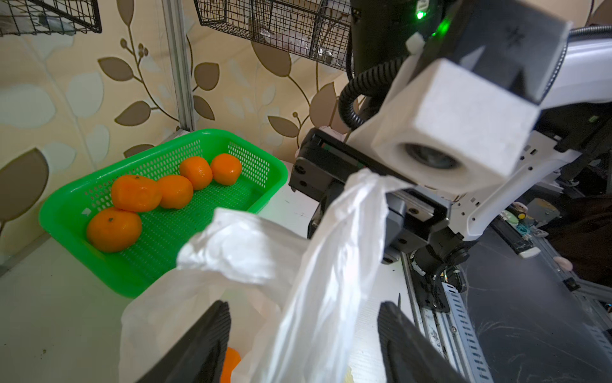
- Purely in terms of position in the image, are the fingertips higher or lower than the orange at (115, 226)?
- lower
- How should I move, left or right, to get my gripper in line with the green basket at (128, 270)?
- left
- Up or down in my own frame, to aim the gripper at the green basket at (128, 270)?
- down
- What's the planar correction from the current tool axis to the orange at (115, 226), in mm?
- left 323 mm / down 128 mm
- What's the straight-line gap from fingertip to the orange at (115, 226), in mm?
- about 420 mm
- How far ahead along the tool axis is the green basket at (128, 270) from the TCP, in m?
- about 0.207 m
